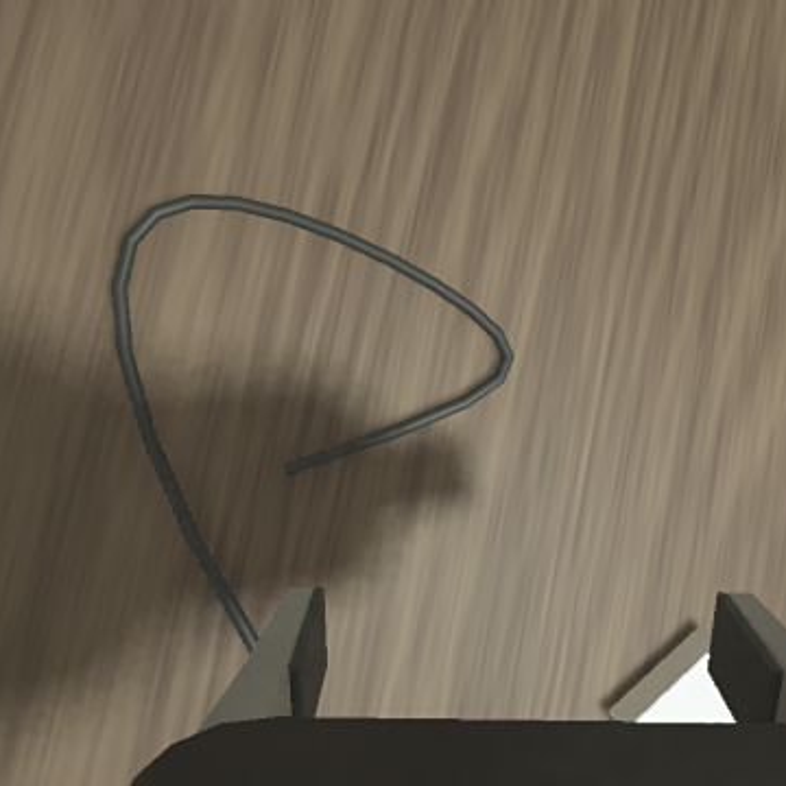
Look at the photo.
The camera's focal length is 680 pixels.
Horizontal alignment with the block requires moving which way, left or right?
A. right B. left
A
Horizontal alignment with the point at (409, 38) requires moving which way, left or right?
A. left B. right
A
Horizontal alignment with the point at (160, 147) requires moving which way, left or right?
A. left B. right
A
